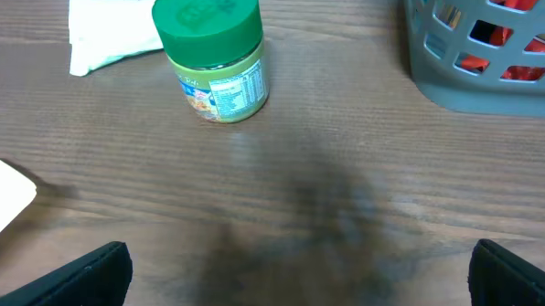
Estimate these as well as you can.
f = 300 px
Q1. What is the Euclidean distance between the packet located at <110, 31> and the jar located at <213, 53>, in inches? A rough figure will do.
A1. 6 in.

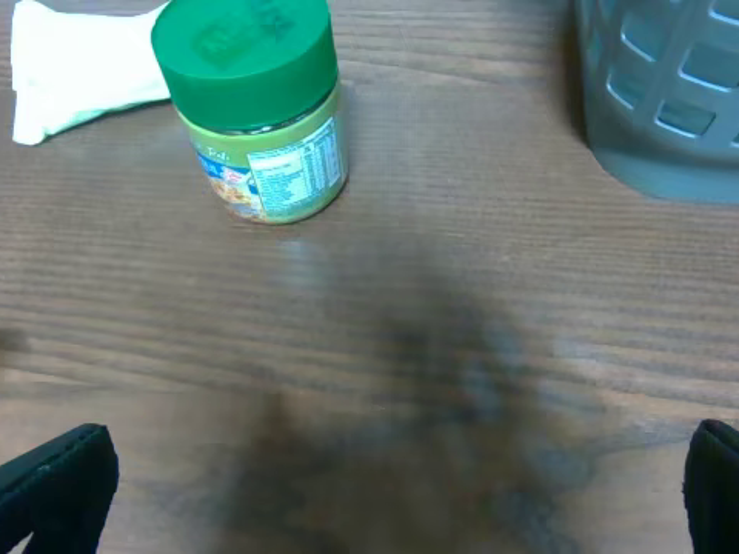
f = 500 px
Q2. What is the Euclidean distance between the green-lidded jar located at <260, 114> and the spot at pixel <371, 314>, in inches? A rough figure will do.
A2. 4 in.

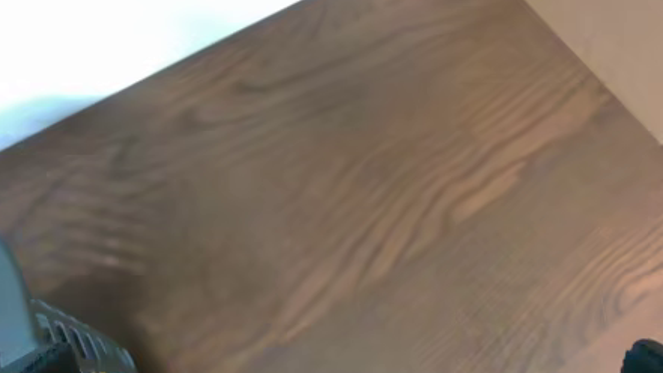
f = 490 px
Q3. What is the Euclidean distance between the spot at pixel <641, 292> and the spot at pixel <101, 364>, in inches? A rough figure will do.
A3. 21 in.

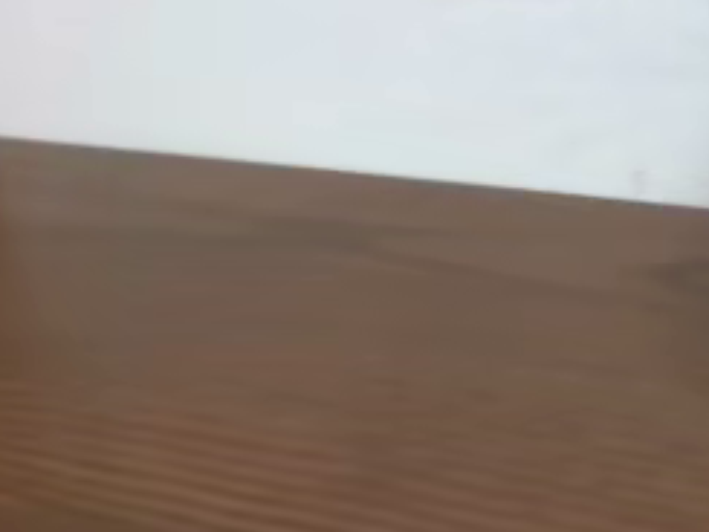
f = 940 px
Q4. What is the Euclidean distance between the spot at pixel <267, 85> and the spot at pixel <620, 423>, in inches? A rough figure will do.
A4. 15 in.

